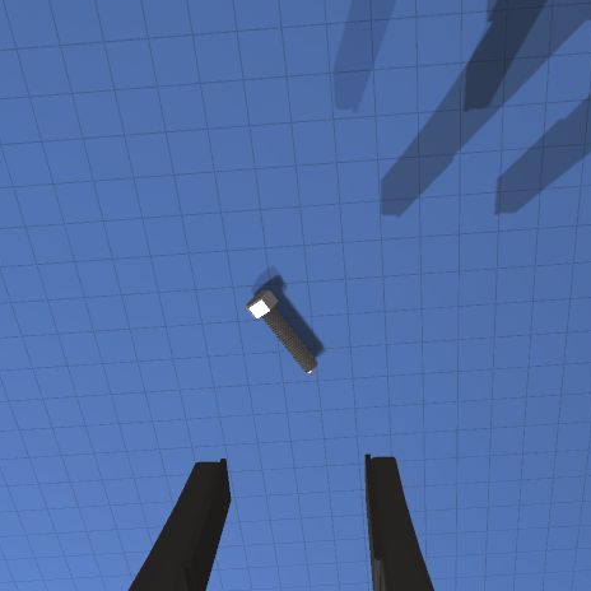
Please find the distance between the bolt at 282,329 and the gripper's fingertips.
[A] 4 cm
[B] 7 cm
Answer: B
Point 257,577 is on the left or the right of the end effector?
[A] left
[B] right
Answer: A
For point 96,549, what's the left/right correction for the gripper?
[A] 10 cm to the left
[B] 10 cm to the right
Answer: A
